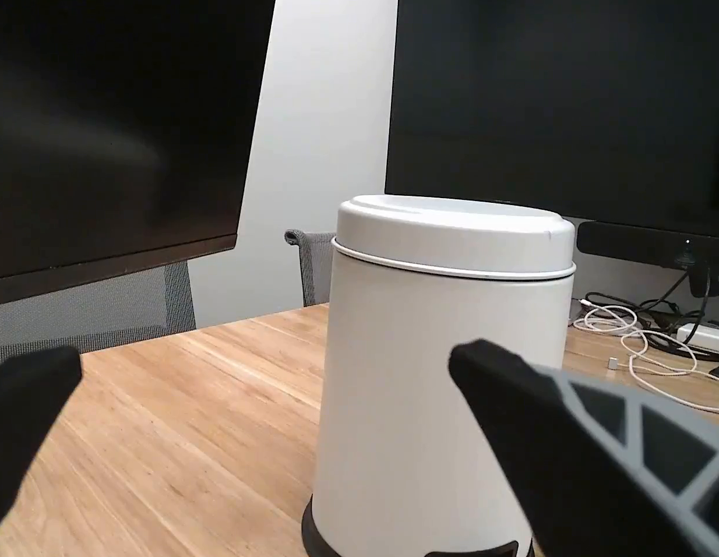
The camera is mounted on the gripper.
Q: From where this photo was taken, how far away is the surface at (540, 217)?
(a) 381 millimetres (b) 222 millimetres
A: (a)
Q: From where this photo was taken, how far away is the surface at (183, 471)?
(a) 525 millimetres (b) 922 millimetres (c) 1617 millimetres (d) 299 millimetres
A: (a)
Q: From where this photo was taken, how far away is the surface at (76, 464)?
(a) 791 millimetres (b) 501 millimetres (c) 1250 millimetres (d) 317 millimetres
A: (b)
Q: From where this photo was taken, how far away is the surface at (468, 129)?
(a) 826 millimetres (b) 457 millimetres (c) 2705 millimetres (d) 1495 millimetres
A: (d)
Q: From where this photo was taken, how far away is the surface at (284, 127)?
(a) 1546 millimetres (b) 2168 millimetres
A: (b)
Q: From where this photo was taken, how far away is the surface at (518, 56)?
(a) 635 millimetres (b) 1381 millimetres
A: (b)
